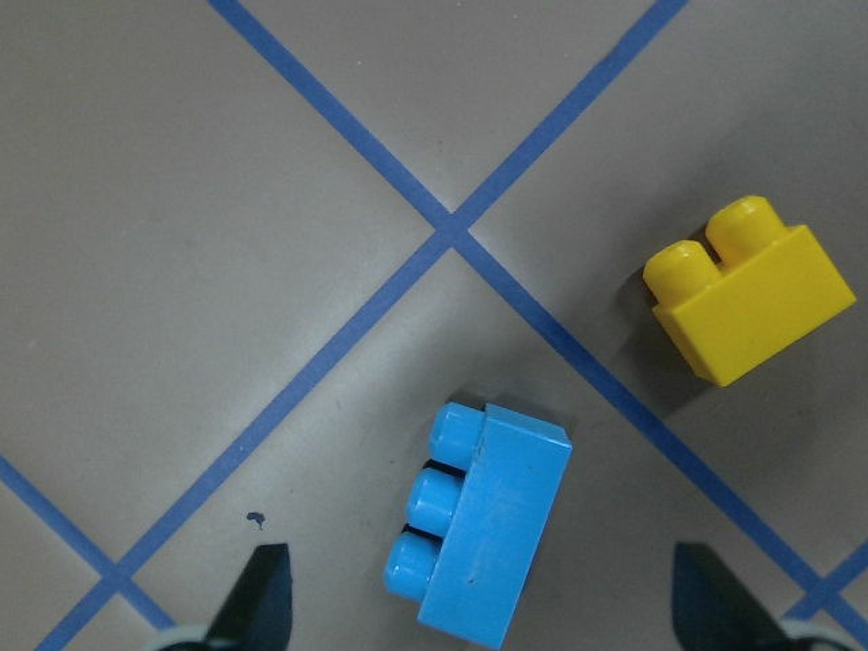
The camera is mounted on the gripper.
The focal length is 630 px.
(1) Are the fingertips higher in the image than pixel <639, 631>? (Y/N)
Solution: Y
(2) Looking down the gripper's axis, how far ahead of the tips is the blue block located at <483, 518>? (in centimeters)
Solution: 9.9 cm
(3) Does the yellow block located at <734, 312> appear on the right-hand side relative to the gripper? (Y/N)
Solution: Y
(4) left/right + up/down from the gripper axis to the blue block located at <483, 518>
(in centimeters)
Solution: 0.6 cm to the right, 3.4 cm down
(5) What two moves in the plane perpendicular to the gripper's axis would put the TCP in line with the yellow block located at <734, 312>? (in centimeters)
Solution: 10.4 cm to the right, 5.3 cm up
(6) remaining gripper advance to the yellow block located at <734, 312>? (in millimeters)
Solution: 96 mm
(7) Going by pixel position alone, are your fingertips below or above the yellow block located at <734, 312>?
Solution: below
